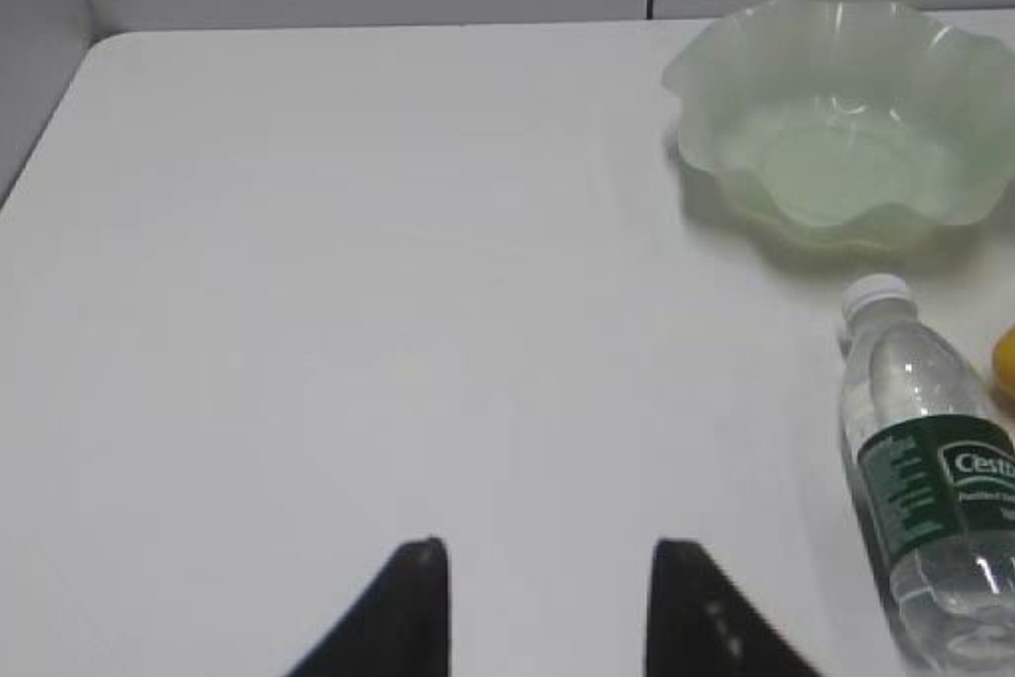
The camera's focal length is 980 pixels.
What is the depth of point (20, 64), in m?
0.59
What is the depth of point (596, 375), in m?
0.47
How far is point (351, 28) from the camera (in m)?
0.69
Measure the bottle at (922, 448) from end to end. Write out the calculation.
Physical size ≈ 17.6 cm
Endpoints: (854, 284), (1010, 659)
Size in the image = √((1010 − 854)² + (659 − 284)²) = 406 px
